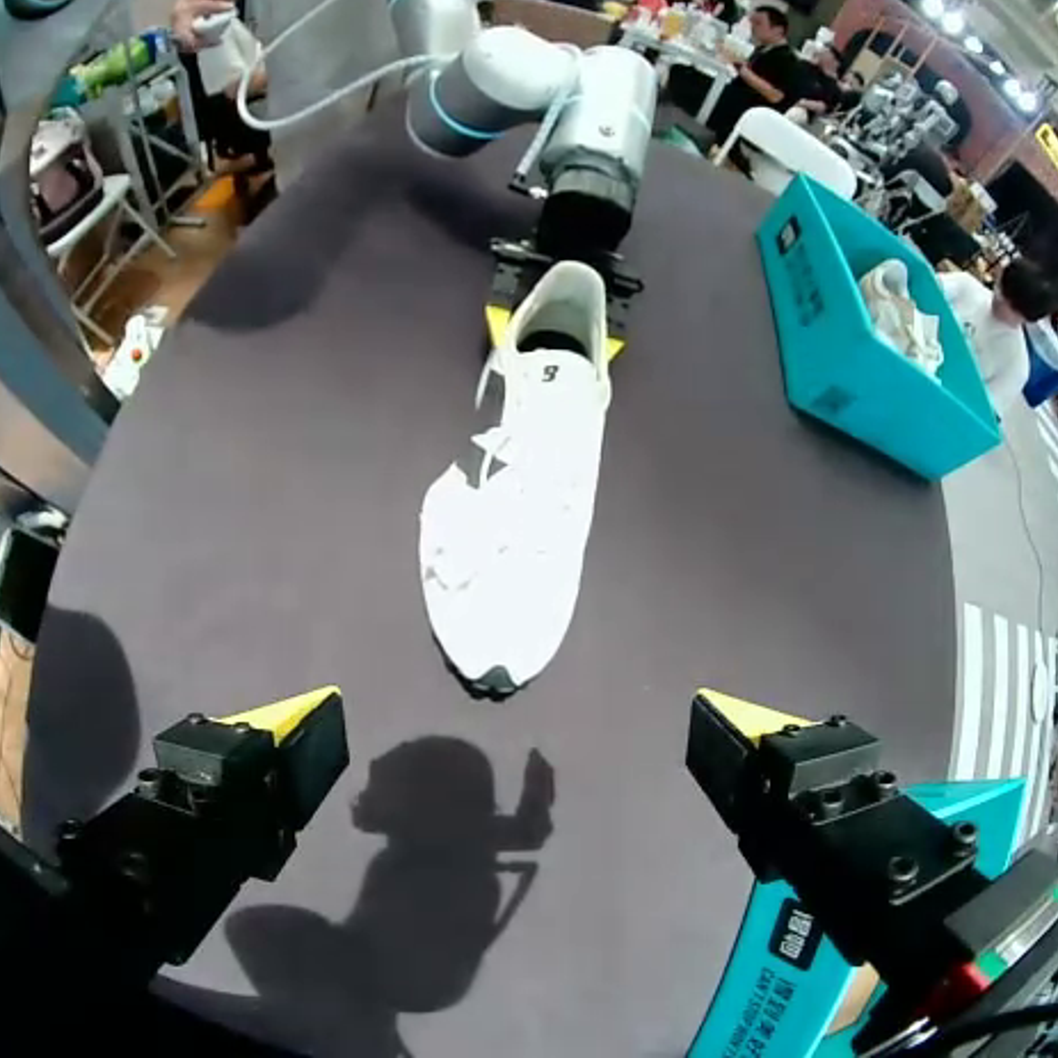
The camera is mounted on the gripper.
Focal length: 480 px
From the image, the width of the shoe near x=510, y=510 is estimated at 9 cm.
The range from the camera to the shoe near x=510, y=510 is 27 cm.
